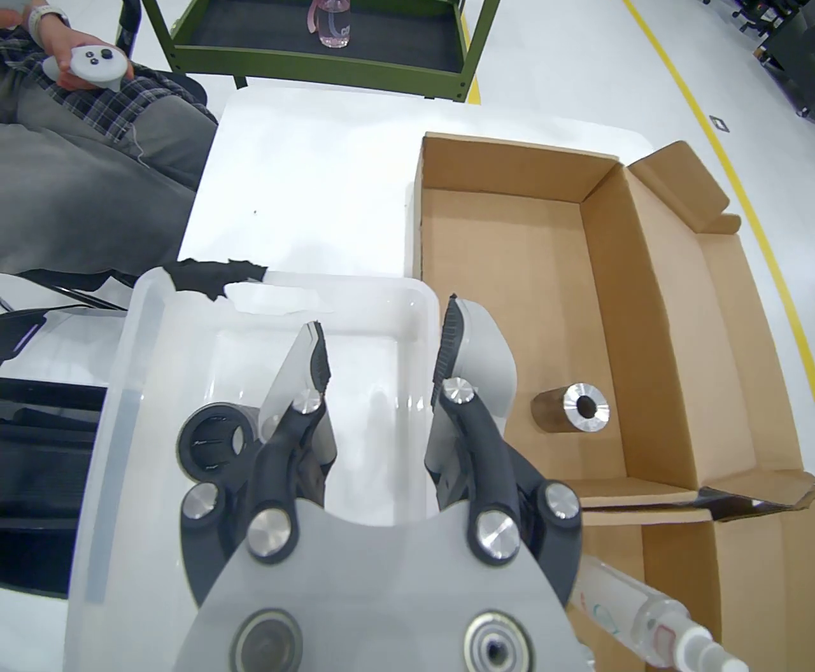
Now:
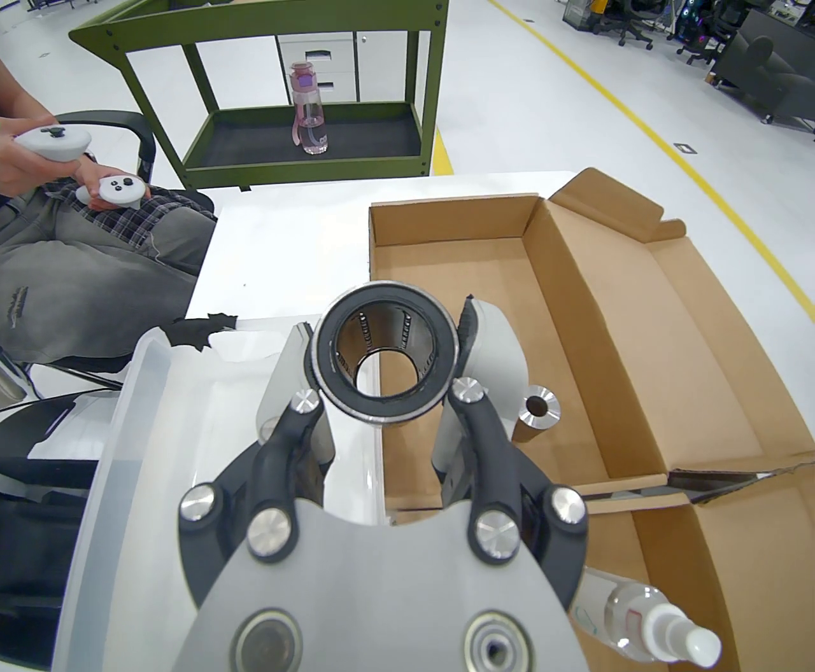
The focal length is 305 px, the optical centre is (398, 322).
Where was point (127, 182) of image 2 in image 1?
[106, 54]
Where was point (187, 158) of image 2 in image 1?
[177, 31]
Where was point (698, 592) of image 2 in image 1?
[695, 594]
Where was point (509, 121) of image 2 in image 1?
[549, 49]
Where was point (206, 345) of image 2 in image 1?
[221, 294]
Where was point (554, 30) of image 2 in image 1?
out of view
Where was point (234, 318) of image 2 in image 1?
[262, 269]
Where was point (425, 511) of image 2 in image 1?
hidden
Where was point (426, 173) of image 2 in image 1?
[463, 97]
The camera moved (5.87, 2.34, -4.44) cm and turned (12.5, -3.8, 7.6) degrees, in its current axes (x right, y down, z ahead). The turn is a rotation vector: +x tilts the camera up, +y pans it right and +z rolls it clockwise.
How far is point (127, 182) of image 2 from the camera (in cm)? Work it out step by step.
Same point in image 1: (106, 54)
Lens distortion: too large to triangulate
Estimated depth ≈ 49.5 cm
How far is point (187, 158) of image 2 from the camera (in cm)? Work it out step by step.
Same point in image 1: (177, 31)
Lens distortion: too large to triangulate
Estimated depth ≈ 78.2 cm
